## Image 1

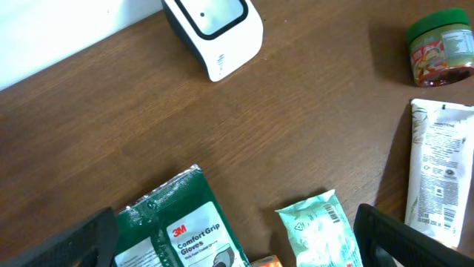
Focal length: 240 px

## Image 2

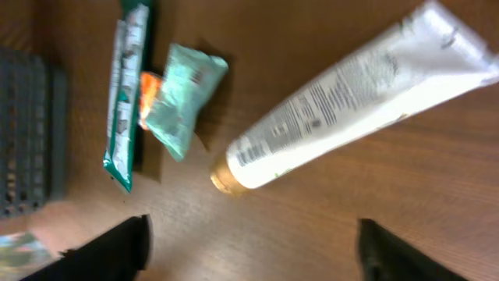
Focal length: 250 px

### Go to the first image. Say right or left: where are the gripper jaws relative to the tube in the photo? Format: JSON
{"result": "left"}

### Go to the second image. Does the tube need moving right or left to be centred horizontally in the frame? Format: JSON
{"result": "left"}

